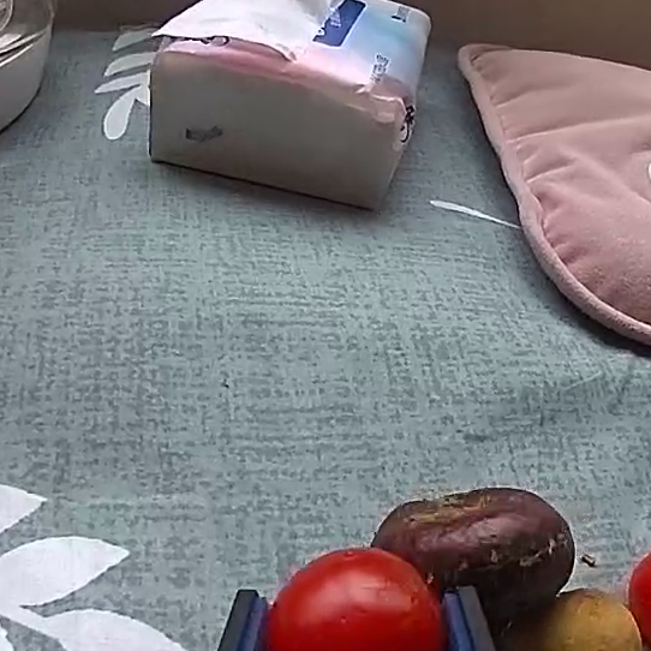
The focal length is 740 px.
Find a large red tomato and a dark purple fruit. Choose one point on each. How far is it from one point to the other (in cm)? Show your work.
Large red tomato: pixel (354, 633), depth ~ 10.8 cm
Dark purple fruit: pixel (473, 539), depth ~ 12.9 cm
Difference across the image ~ 2.4 cm
Depth difference = 12.9 - 10.8 = 2.1 cm
Straight-line distance = sqrt(difference across the image**2 + depth difference**2) = sqrt(2.4**2 + 2.1**2) = 3.2 cm
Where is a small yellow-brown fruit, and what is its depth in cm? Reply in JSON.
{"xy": [573, 647], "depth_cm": 13.5}
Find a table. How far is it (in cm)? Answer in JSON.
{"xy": [123, 376], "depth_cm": 17.8}
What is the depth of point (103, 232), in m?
0.218
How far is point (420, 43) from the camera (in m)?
0.293
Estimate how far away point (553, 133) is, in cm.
28.6
